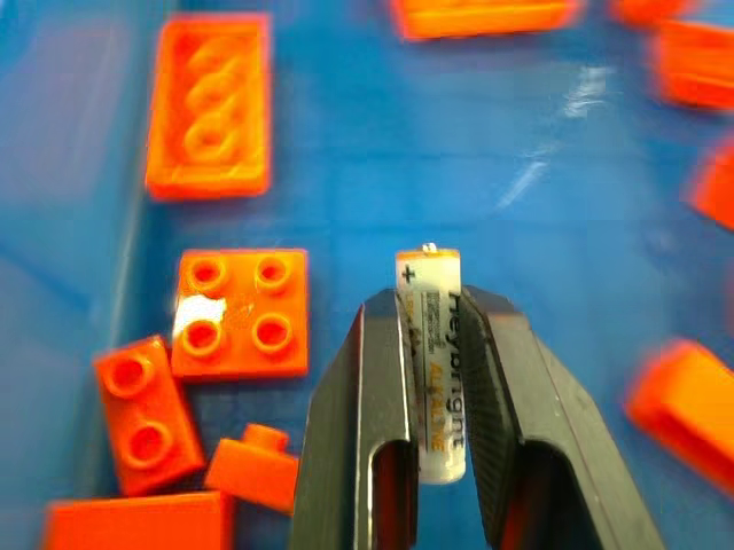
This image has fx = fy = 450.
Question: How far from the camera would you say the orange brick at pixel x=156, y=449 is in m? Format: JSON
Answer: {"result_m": 0.099}

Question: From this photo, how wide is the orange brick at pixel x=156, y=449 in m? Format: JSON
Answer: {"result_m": 0.017}

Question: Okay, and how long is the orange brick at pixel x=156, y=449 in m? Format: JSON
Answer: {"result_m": 0.031}

